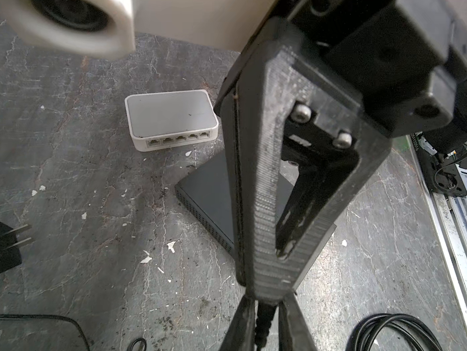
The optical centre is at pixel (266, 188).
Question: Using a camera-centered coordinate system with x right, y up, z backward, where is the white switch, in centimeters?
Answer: (-11.8, 6.4, -27.8)

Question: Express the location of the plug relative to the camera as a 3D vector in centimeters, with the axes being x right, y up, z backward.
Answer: (-0.1, -4.7, -7.8)

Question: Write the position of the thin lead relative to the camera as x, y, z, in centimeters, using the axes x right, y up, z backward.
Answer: (-17.5, -10.5, -18.2)

